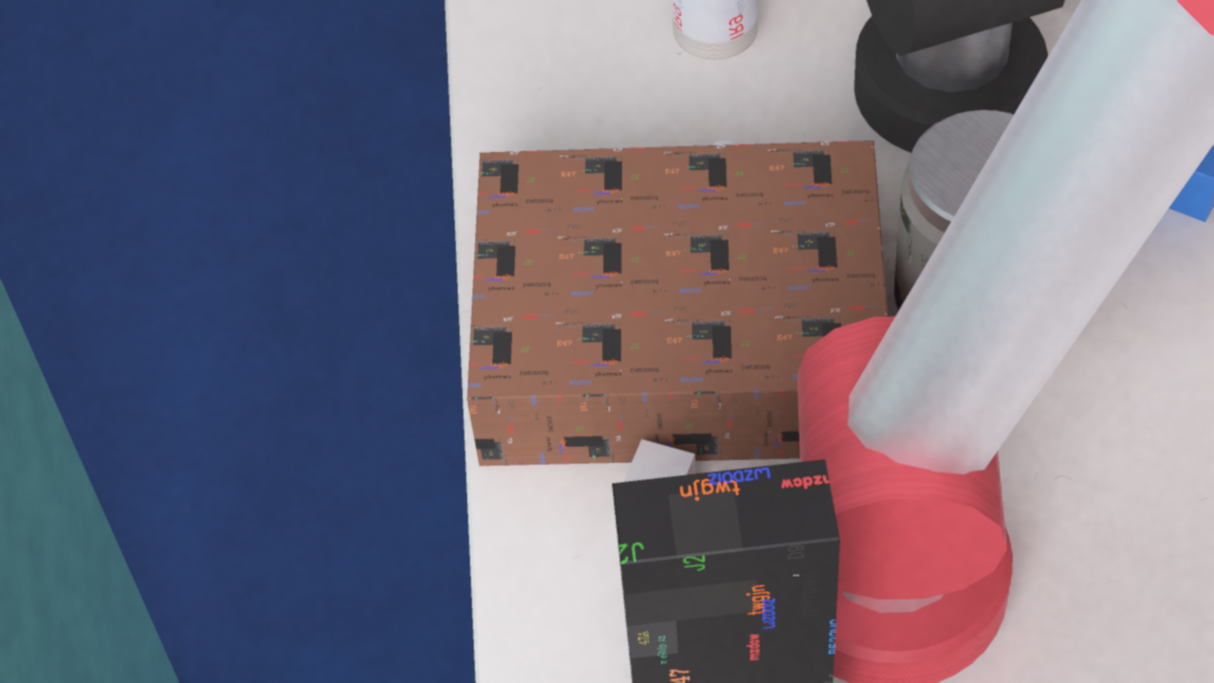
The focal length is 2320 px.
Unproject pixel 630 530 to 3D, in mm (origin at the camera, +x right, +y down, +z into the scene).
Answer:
(9, 75, 926)

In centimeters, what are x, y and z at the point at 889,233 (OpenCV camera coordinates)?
(15.3, -5.8, 125.9)

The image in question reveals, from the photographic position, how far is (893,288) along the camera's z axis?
122.9cm

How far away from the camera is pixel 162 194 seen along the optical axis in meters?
2.541

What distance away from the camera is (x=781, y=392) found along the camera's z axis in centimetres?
112.9

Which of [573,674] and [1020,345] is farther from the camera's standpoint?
[573,674]

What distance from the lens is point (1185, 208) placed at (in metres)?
1.250

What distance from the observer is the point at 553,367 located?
3.751 ft

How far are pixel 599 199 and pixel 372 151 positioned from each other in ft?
4.551

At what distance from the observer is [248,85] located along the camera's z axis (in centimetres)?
262.8

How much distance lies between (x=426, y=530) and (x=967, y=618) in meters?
1.241

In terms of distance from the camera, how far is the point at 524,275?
117.8 cm

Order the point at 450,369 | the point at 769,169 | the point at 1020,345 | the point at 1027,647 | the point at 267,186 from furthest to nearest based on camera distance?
1. the point at 267,186
2. the point at 450,369
3. the point at 769,169
4. the point at 1027,647
5. the point at 1020,345

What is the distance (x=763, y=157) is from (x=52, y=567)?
75.0 centimetres

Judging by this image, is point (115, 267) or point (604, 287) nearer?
point (604, 287)

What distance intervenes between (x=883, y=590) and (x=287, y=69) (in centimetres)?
172.5

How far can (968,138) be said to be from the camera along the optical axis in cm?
115.3
